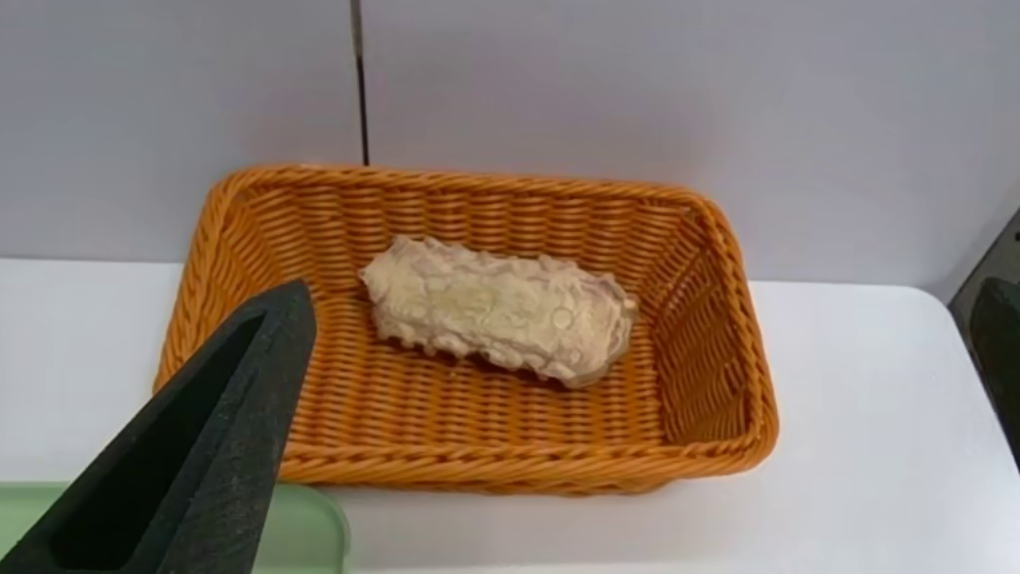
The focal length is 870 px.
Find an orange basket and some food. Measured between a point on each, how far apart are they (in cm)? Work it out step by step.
Orange basket: at (442, 422), depth ~ 49.2 cm
Food: at (525, 313), depth ~ 48.7 cm
Difference in the image plane ~ 7.8 cm
Depth difference = 49.2 - 48.7 = 0.5 cm
Total distance = sqrt(difference in the image plane**2 + depth difference**2) = sqrt(7.8**2 + 0.5**2) = 7.8 cm
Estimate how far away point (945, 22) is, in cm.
45.6
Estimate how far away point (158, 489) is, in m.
0.087
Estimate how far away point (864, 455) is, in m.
0.527
